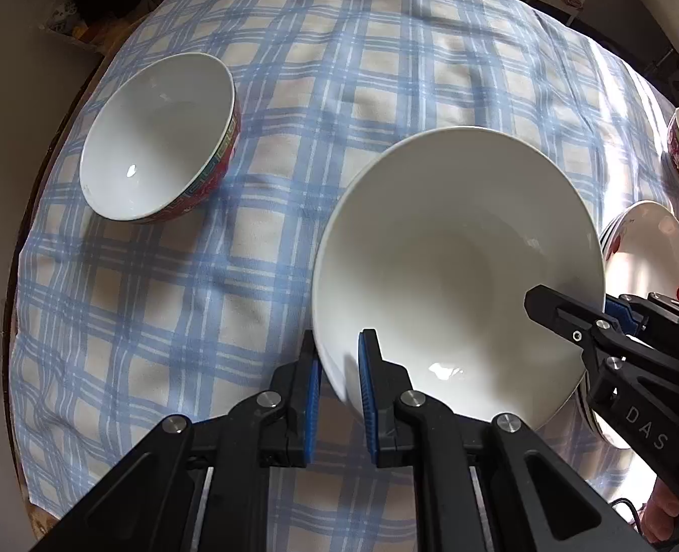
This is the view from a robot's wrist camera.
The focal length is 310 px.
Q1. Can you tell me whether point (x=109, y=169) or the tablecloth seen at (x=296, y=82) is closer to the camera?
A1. Point (x=109, y=169), I think.

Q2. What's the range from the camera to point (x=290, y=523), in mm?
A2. About 154 millimeters.

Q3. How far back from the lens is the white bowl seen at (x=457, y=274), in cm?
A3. 15.9 centimeters, roughly.

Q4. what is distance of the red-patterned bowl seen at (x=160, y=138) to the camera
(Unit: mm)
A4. The depth is 169 millimeters.

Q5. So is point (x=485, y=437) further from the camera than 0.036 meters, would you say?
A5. Yes.

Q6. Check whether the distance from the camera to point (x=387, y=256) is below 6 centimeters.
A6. No.

